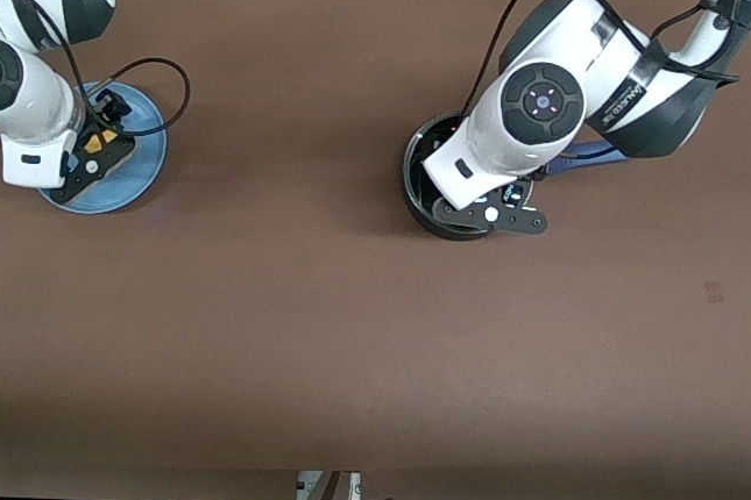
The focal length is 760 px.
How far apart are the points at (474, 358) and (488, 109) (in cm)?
47.8
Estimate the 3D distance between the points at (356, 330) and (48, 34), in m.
0.54
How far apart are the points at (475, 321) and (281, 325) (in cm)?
26.4
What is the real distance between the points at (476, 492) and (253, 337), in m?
0.35
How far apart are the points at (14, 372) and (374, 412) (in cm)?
47.9
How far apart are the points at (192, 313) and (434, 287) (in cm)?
33.2
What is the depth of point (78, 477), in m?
0.97
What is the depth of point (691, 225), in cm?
106.8
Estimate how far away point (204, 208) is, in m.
1.08
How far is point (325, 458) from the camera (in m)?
0.97
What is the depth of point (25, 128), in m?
0.78
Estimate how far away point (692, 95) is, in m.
0.66
